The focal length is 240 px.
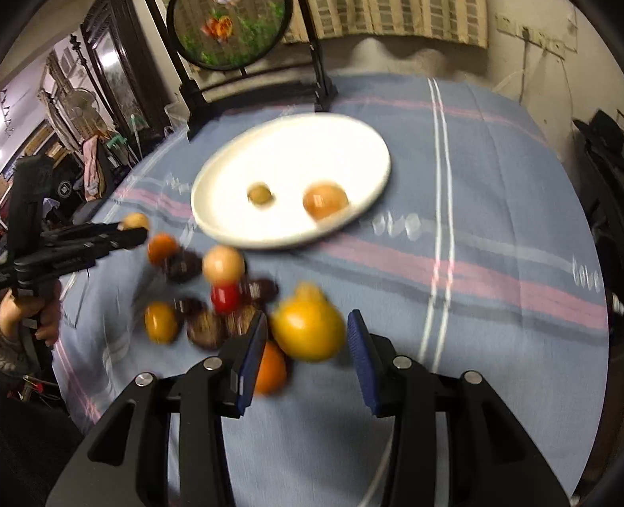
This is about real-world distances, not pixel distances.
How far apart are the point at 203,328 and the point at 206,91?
570 millimetres

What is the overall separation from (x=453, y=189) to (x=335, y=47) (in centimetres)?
99.9

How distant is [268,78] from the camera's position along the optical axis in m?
1.00

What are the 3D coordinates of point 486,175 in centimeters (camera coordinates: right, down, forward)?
(21.6, -9.6, 23.3)

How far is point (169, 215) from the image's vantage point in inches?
13.36

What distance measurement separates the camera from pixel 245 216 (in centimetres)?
28.6

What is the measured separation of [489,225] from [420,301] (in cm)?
11.5

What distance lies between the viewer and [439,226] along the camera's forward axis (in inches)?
8.55

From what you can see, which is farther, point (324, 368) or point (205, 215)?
point (205, 215)

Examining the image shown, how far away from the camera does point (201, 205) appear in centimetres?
28.7

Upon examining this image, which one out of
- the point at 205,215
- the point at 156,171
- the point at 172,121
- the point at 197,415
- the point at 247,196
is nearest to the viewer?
the point at 197,415

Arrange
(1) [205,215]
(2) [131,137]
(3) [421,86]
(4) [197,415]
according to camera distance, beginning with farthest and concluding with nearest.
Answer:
(2) [131,137], (3) [421,86], (1) [205,215], (4) [197,415]

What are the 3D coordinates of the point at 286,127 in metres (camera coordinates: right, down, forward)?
(-0.041, -0.205, 0.360)

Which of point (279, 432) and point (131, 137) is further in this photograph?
point (131, 137)

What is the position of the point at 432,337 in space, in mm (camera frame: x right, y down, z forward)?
(94, 65, 165)

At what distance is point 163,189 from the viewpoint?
0.39 m

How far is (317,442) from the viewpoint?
0.459 ft

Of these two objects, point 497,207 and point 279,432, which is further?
point 497,207

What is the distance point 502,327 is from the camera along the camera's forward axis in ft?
0.48

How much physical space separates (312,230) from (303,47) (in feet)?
3.63

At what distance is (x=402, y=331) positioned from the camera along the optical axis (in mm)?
176

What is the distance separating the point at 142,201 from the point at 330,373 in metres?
0.45

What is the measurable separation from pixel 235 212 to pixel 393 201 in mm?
190
